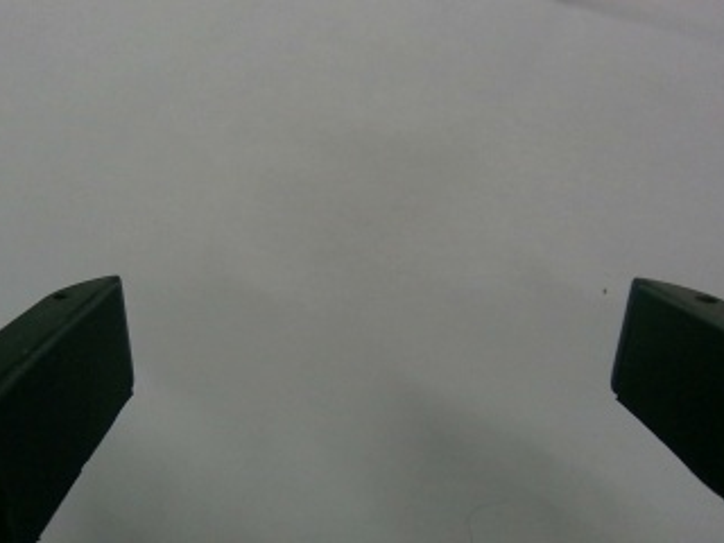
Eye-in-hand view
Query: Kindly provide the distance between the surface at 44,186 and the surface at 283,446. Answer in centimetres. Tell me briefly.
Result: Going straight from the surface at 44,186 to the surface at 283,446 covers 13.7 centimetres.
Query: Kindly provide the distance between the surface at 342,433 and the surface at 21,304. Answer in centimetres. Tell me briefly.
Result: Going straight from the surface at 342,433 to the surface at 21,304 covers 11.8 centimetres.
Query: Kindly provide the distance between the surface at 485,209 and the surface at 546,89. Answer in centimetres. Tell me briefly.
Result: Going straight from the surface at 485,209 to the surface at 546,89 covers 6.4 centimetres.
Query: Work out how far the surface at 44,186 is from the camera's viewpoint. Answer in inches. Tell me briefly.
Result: The surface at 44,186 lies at roughly 7.1 inches from the camera.
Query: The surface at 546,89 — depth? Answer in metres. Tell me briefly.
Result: The depth of the surface at 546,89 is 0.202 metres.
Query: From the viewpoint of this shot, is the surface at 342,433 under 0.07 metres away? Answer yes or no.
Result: No
